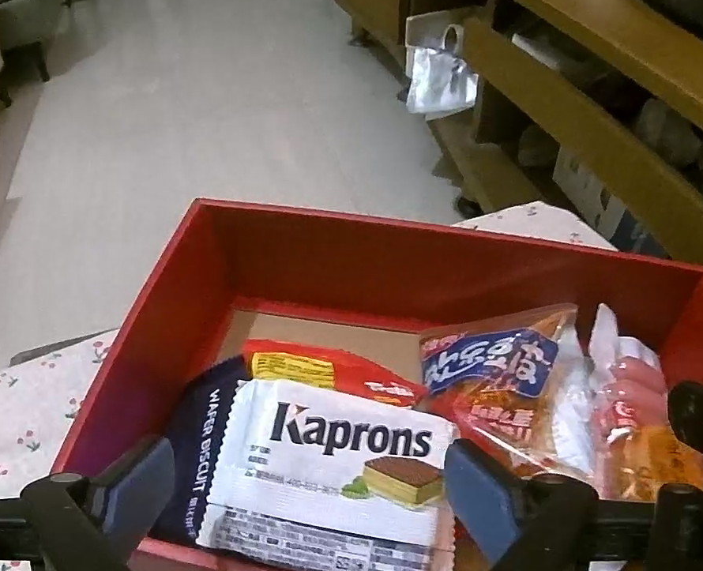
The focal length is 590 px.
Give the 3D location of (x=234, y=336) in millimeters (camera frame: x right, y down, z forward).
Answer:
(-65, 28, 327)

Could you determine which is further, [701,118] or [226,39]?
[226,39]

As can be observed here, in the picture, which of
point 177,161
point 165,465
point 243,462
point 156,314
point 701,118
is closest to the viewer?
point 165,465

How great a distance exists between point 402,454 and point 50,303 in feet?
2.346

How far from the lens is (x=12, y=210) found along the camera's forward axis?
0.915m

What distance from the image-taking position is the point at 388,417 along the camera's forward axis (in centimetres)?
18.9

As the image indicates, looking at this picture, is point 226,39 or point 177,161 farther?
point 226,39

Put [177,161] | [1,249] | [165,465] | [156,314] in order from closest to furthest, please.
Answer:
[165,465] < [156,314] < [1,249] < [177,161]

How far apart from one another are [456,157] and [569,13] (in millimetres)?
351

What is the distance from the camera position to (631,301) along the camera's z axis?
0.299m

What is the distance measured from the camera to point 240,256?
32.4 cm

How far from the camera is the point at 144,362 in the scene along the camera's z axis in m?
0.251

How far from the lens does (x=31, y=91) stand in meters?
1.314

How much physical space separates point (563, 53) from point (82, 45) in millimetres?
1537

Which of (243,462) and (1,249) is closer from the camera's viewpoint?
(243,462)

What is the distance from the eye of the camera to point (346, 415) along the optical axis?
0.610 feet

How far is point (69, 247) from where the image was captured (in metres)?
0.842

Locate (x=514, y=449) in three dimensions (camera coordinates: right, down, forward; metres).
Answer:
(0.069, 0.068, 0.233)

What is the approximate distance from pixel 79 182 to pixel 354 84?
0.644 m

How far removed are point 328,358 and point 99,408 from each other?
0.314 feet

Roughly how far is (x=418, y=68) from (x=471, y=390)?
0.765 meters

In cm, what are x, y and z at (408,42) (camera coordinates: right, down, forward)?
(10.0, -40.9, 93.4)

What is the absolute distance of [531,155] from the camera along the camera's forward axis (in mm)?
761
